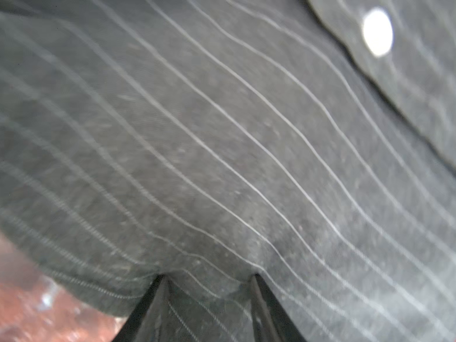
How far should the hand move laterally to line up with the white button at pixel [377, 32]? Reply in plain English.
=> Should be 7.7 cm to the right.
The white button at pixel [377, 32] is how far from the camera? Reply in plain English.
=> Close to 8.8 cm.
